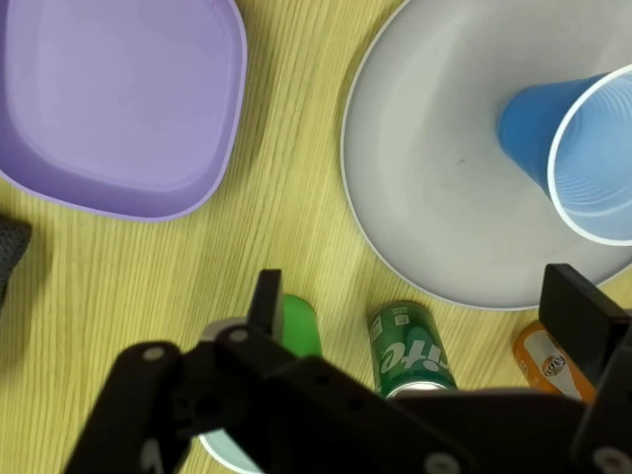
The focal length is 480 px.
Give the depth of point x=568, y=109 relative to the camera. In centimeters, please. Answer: I'd estimate 23.2 cm.
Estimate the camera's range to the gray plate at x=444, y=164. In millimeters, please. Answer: It's about 360 mm away.
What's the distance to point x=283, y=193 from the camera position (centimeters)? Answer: 36.9 cm, roughly.
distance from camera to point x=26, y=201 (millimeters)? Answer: 374 mm or so.
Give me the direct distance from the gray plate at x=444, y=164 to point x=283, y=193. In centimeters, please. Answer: Around 12.3 cm, point to point.
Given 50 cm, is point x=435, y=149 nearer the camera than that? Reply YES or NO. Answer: YES
